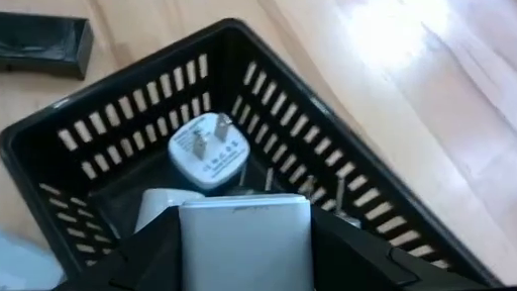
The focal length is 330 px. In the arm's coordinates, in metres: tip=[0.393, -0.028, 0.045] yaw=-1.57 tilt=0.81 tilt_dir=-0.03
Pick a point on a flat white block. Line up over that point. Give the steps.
Flat white block: at (245, 257)
Going straight down, the gripper lands at: (252, 226)
Gap right in the picture ≈ -0.004 m
Gap up in the picture ≈ -0.013 m
Picture right, in the arm's axes = (cos(yaw), sin(yaw)) = (cos(-1.57), sin(-1.57)) = (0.001, -1.000)
Picture up, in the arm's axes = (-sin(yaw), cos(yaw)) = (1.000, 0.001)
Move = gap right × picture right + gap up × picture up = -0.004 × (0.001, -1.000) + (-0.013) × (1.000, 0.001) = (-0.013, 0.004) m
New position = tip + move = (0.393, -0.028) + (-0.013, 0.004) = (0.380, -0.024) m
Distance to move = √((-0.013)² + 0.004²) = 0.014 m
Lined up to begin with (within 0.02 m)? 0.014 < 0.02, so yes
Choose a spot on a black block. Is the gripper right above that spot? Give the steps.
Black block: at (26, 41)
Going straight down, the gripper lands at: (252, 226)
Gap right in the picture ≈ -0.118 m
Gap up in the picture ≈ 0.113 m
Picture right, in the arm's axes = (cos(yaw), sin(yaw)) = (cos(-1.57), sin(-1.57)) = (0.001, -1.000)
Picture up, in the arm's axes = (-sin(yaw), cos(yaw)) = (1.000, 0.001)
Move = gap right × picture right + gap up × picture up = -0.118 × (0.001, -1.000) + 0.113 × (1.000, 0.001) = (0.113, 0.118) m
New position = tip + move = (0.393, -0.028) + (0.113, 0.118) = (0.506, 0.090) m
Distance to move = √(0.113² + 0.118²) = 0.163 m
Lined up (within 0.02 m)? 0.163 ≥ 0.02, so no
